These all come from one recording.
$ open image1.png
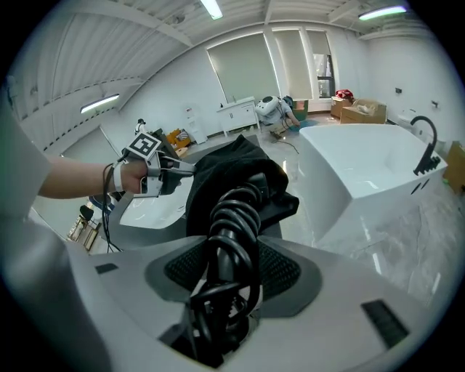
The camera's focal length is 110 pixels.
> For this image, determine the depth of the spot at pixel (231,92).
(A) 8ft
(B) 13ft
A
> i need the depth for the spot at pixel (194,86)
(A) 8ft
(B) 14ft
A
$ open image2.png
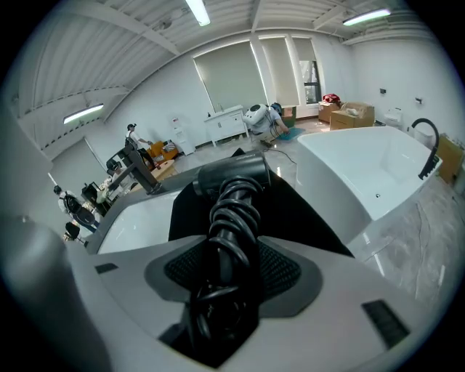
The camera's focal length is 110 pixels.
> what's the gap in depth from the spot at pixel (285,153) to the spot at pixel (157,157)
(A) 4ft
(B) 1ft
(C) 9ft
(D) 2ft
A
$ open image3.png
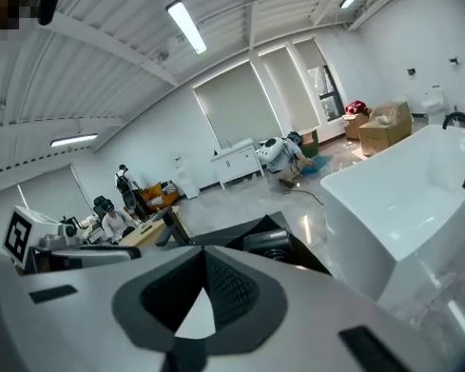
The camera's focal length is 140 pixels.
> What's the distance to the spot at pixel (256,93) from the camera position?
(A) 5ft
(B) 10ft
B
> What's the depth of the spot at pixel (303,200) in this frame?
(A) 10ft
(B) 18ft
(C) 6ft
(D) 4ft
C
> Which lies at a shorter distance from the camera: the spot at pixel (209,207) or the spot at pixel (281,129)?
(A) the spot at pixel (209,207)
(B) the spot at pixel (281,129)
A
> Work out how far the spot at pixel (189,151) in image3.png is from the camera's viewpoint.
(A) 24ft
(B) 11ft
B
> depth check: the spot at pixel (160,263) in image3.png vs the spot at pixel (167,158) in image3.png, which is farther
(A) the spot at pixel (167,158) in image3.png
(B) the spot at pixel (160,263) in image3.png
A
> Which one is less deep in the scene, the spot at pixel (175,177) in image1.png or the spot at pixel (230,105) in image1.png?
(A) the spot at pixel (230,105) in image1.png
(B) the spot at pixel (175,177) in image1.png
B
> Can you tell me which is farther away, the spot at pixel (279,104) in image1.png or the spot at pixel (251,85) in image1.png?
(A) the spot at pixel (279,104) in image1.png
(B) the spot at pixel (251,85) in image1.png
B
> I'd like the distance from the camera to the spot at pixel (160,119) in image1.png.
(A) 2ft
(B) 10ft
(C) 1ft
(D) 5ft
B
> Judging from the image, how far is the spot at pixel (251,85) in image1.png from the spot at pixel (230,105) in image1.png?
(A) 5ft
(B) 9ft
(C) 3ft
C
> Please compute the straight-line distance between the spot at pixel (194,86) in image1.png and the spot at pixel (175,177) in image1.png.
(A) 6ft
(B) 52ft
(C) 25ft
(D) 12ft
D
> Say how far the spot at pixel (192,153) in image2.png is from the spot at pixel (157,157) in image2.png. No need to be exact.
3ft
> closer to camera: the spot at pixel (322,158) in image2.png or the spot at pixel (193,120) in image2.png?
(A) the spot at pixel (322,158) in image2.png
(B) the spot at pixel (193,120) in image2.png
A
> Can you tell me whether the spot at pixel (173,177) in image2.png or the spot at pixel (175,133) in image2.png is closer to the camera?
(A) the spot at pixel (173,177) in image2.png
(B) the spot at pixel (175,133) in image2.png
A
